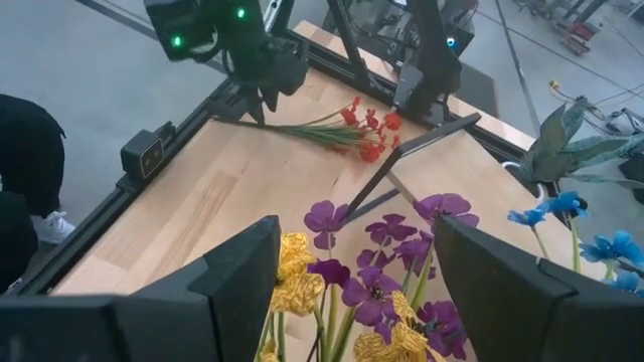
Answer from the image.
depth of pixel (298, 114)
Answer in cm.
roughly 61 centimetres
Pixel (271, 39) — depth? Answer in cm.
roughly 45 centimetres
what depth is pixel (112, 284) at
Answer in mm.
roughly 348 millimetres
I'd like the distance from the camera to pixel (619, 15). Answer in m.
roughly 3.73 metres
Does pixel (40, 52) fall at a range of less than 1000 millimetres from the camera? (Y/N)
N
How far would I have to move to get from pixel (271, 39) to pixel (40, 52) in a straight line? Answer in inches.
roughly 64 inches
